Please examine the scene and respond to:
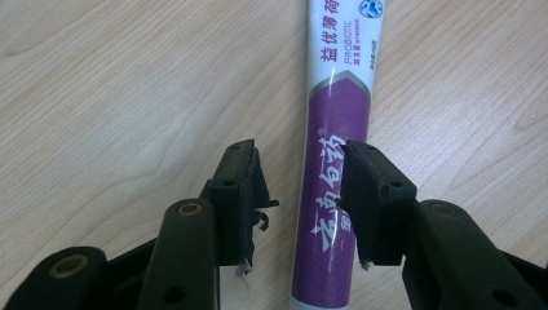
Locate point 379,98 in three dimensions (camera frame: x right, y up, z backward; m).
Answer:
(0.059, 0.032, -0.158)

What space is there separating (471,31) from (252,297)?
0.195m

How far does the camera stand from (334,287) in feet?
0.427

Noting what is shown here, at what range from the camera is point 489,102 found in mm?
157

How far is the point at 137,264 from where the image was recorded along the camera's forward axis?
0.215ft

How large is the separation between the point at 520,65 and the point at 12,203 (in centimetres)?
30.1

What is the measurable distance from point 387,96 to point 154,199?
144mm

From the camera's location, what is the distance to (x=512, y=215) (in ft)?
0.506

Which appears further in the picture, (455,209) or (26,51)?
(26,51)

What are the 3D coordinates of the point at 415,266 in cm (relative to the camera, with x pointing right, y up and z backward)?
(3.4, -2.7, -6.7)

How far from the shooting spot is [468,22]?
6.25 inches

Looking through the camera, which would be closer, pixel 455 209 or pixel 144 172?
pixel 455 209

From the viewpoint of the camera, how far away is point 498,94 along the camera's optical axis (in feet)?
0.514

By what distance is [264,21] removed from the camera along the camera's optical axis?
161 millimetres

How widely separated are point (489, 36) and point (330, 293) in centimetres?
16.6

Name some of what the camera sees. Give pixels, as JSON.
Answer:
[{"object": "toothpaste tube", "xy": [336, 187]}]

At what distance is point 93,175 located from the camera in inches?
6.32

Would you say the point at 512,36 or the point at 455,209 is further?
the point at 512,36
